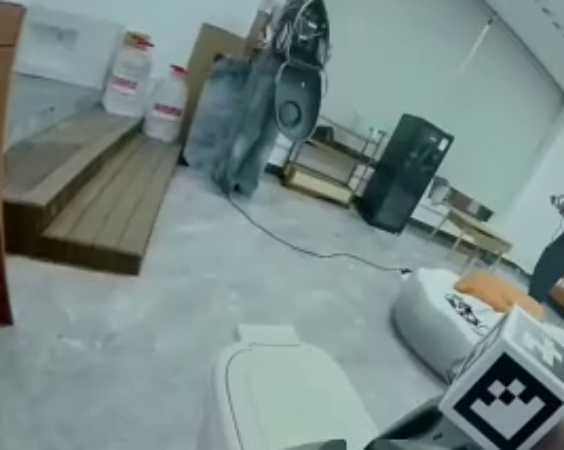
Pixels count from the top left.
the point at (425, 151) vs the point at (277, 368) depth delta: 2.2 meters
camera range to the point at (180, 98): 2.4 meters
distance to the point at (197, 121) minus distance to the point at (425, 345): 1.0 meters
the point at (450, 79) depth from viewpoint: 3.1 meters
Distance (the point at (277, 368), the point at (197, 121)): 2.1 meters
